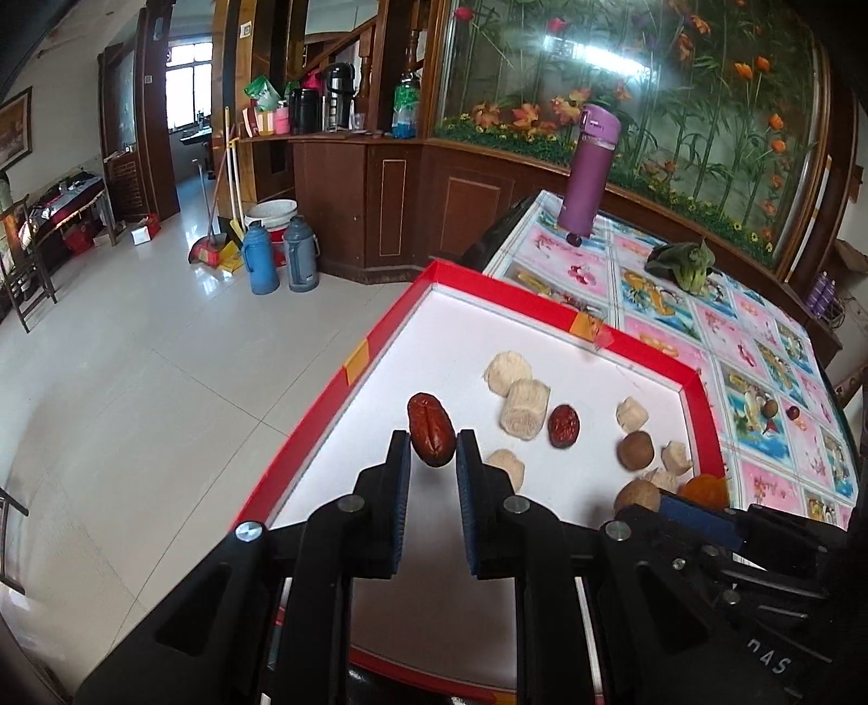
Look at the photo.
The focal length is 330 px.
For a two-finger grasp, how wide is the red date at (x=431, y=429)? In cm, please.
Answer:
1.6 centimetres
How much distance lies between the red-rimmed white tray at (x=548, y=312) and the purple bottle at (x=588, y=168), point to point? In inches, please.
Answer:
13.2 inches
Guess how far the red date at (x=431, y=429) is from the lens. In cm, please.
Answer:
11.8 centimetres
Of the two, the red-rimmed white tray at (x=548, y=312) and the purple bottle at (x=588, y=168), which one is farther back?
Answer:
The purple bottle
